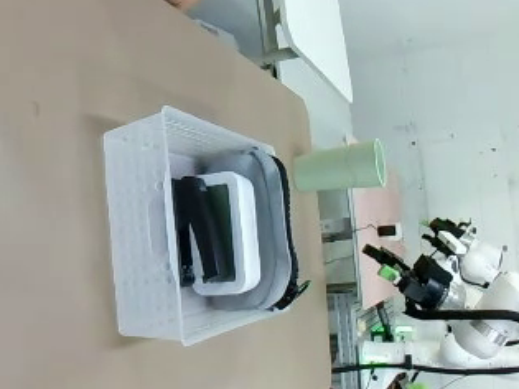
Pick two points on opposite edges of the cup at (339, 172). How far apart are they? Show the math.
True size ≈ 7.3 cm
Endpoints: (336, 148), (342, 188)
Size in pixels = √((342 - 336)² + (188 - 148)²) = 40 px
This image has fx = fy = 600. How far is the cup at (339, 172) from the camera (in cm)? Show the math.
Depth = focal length · true size / size in pixels = 600 · 7.3 / 40 = 109.5 cm
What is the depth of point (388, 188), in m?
2.450
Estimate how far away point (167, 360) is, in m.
0.622
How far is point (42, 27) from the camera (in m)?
0.496
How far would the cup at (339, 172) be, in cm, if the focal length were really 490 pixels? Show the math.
Depth = focal length · true size / size in pixels = 490 · 7.3 / 40 = 89.4 cm
